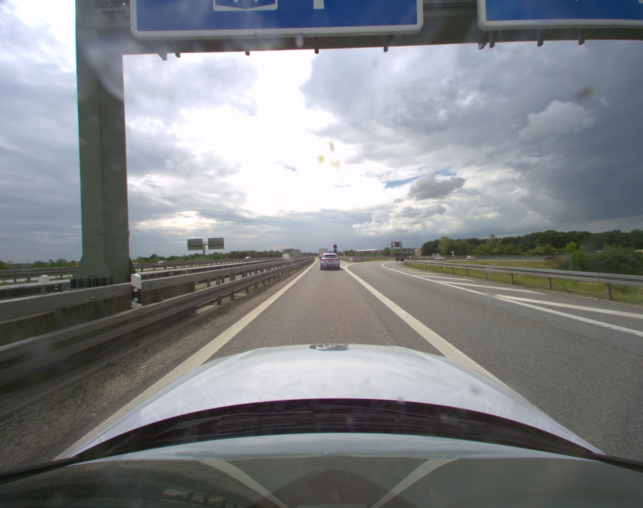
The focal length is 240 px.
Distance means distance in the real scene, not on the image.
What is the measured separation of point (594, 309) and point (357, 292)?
253 inches

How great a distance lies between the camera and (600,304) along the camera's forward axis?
6602mm

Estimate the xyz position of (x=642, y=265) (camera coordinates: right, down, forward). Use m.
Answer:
(90.81, 3.58, 68.98)

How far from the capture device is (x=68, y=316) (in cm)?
316

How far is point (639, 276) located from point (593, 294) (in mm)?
1799

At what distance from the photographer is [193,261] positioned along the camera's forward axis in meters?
37.5

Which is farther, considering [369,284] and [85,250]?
[369,284]

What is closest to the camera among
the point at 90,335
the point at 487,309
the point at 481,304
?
the point at 90,335

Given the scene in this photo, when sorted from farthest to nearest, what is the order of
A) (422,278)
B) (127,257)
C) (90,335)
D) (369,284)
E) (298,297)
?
(422,278) > (369,284) > (298,297) > (127,257) > (90,335)

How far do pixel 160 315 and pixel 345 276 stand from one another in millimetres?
12646

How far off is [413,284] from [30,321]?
11.4 meters

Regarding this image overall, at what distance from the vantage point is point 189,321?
5.55m

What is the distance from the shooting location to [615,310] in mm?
5862

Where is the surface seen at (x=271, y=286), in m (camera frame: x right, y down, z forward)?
(-2.76, 1.69, 12.16)

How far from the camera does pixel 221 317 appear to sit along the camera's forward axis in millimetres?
6027

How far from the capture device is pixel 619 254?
2799 inches

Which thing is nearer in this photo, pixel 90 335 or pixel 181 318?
pixel 90 335

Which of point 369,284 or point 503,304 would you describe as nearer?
point 503,304

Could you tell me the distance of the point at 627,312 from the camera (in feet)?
18.7

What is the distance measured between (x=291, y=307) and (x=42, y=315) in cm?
474

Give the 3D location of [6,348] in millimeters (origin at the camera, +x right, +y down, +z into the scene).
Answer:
(-3248, 966, 2447)

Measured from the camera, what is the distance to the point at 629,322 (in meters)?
4.97

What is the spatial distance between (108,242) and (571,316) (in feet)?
32.3
